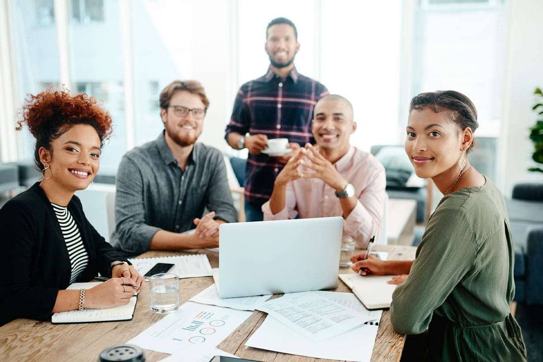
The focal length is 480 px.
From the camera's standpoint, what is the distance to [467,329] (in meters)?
1.31

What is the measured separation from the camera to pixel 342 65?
18.0 ft

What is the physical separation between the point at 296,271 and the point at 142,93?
521cm

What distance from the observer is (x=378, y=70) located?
5328 millimetres

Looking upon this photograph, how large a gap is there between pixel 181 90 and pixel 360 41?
3.50 m

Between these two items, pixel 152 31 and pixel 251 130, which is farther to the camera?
pixel 152 31

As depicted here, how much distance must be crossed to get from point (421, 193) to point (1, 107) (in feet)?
19.1

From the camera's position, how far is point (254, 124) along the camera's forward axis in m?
3.03

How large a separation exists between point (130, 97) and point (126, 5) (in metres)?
1.13

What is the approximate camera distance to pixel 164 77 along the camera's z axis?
20.1 feet

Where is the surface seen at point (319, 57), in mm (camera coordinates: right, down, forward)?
(554, -1418, 5531)

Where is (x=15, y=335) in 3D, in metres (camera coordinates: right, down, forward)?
(-0.65, 0.39, 1.22)

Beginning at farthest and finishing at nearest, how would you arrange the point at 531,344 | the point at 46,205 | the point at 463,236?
the point at 531,344, the point at 46,205, the point at 463,236

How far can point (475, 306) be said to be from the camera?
130 centimetres

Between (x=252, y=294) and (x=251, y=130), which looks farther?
(x=251, y=130)

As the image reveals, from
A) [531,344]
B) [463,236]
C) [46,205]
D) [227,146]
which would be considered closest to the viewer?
[463,236]

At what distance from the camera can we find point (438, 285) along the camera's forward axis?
1221 millimetres

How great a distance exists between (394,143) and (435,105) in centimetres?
413

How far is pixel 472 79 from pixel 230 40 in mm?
2804

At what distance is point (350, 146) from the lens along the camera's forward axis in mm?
2355

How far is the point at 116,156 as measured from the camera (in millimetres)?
6453

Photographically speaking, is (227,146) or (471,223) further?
(227,146)

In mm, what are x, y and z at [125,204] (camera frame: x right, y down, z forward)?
(-661, 107, 2172)
